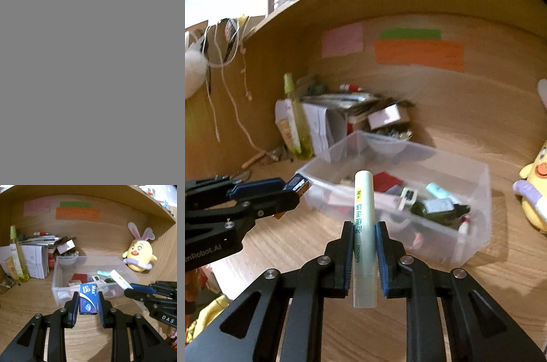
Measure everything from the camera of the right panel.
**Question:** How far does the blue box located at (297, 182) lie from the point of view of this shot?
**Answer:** Approximately 6.0 inches

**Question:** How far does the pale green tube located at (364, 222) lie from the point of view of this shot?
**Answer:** Approximately 4.6 inches

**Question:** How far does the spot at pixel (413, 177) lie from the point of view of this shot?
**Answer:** Approximately 12.7 inches

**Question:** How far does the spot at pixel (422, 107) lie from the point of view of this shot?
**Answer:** Approximately 14.0 inches

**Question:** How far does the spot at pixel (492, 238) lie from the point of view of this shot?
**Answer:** Approximately 8.1 inches

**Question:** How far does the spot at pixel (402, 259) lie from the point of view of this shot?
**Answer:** Approximately 3.1 inches

